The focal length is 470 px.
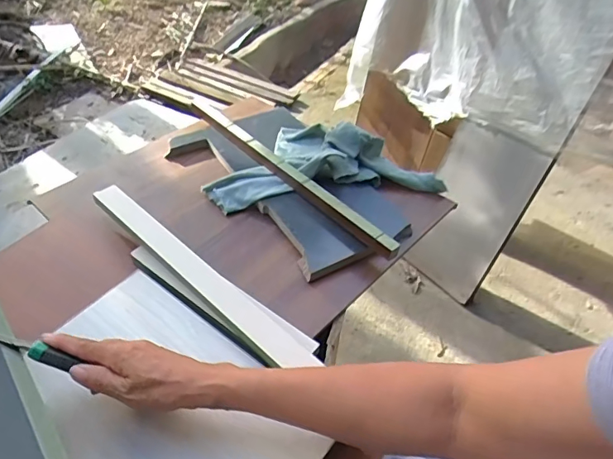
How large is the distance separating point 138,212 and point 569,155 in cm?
100.5

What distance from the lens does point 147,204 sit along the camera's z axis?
2.117 ft

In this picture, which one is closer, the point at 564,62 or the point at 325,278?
the point at 325,278

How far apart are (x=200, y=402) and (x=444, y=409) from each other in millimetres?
198

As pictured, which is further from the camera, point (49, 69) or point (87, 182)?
point (49, 69)

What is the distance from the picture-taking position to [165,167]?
766 millimetres

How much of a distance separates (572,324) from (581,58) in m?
0.725

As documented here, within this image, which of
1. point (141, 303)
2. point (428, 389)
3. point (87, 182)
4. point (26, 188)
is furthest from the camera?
point (26, 188)

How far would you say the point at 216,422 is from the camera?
1.464 feet

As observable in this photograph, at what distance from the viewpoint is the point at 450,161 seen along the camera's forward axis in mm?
1331

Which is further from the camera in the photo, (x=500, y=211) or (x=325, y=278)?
(x=500, y=211)

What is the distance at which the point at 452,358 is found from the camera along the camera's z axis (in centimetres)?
125.5

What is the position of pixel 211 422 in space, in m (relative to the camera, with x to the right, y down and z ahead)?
(-0.091, 0.183, 0.446)

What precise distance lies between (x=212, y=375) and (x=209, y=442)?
84mm

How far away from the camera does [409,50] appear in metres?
1.679

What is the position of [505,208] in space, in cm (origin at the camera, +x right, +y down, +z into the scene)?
(52.9, -5.5, 127.4)

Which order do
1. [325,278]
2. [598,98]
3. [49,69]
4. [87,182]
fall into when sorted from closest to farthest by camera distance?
[325,278]
[87,182]
[598,98]
[49,69]

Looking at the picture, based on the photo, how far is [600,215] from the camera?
1.824 metres

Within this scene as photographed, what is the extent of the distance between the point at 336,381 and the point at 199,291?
0.216 m

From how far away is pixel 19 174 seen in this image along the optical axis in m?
1.683

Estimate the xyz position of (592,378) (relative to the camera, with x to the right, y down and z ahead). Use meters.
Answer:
(0.160, 0.083, 0.270)

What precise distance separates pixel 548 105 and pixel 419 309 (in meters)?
0.628

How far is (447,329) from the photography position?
1314 mm
